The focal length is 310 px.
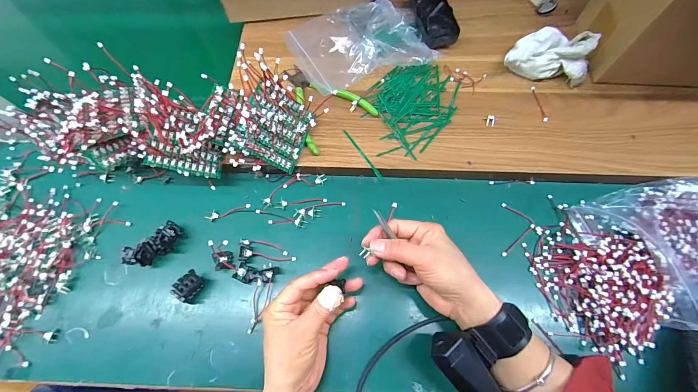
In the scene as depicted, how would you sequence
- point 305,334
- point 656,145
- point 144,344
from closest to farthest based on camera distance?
point 305,334
point 144,344
point 656,145

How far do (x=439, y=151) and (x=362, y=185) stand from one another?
11.1 centimetres

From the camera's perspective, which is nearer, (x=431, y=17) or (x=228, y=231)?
(x=228, y=231)

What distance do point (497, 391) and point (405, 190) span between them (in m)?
0.233

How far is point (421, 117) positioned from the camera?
0.421 m

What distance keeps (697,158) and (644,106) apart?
90mm

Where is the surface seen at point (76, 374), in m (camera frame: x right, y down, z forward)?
(-0.302, 0.198, 0.343)

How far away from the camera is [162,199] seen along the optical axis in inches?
16.35

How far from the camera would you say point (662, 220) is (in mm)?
366

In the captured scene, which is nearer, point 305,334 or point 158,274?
point 305,334

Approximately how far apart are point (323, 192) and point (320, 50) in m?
0.220

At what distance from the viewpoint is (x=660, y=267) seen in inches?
13.33

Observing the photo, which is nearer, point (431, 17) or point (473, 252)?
point (473, 252)

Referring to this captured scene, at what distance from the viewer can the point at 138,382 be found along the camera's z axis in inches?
13.30

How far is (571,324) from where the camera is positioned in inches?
13.63

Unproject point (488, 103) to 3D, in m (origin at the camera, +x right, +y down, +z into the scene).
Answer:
(0.194, -0.128, 0.428)

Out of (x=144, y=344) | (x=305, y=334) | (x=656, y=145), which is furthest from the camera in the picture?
(x=656, y=145)

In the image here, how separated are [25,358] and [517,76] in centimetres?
71.0

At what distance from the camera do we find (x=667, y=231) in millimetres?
357

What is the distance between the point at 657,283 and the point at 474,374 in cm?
23.6

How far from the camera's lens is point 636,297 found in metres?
0.328

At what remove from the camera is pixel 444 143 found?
40.8cm

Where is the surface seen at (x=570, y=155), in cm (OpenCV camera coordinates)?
(28.6, -5.3, 39.9)
